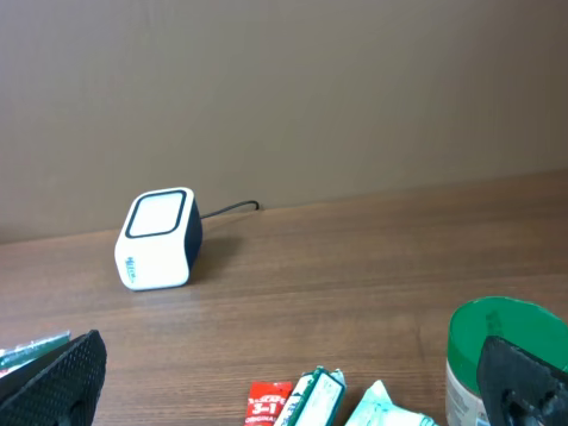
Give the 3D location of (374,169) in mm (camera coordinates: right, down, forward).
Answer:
(143, -68, 606)

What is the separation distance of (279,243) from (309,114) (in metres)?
0.198

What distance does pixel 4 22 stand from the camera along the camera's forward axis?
0.546m

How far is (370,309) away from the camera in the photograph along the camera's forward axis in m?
0.381

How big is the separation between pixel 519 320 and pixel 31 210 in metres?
0.749

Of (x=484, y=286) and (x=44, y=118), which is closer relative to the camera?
(x=484, y=286)

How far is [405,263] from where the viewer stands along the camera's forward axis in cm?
43.8

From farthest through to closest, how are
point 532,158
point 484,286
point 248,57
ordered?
point 532,158, point 248,57, point 484,286

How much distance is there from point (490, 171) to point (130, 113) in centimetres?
56.4

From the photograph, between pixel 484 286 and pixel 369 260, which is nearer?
pixel 484 286

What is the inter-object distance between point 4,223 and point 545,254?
0.839 metres

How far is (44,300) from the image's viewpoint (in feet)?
1.657

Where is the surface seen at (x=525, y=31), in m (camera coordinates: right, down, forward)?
(0.324, -0.243, 0.504)

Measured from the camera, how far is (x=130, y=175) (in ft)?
2.101

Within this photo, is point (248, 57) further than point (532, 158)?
No

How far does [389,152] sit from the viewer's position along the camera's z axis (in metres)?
0.593

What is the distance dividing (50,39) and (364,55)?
447 millimetres

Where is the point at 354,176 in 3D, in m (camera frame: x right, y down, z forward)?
(0.112, -0.058, 0.614)

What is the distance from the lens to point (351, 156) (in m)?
0.599

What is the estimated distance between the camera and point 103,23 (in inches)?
21.14

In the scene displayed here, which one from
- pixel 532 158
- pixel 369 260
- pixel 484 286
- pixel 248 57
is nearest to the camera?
pixel 484 286

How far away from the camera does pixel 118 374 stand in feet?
1.187

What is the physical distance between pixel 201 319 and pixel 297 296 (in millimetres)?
105
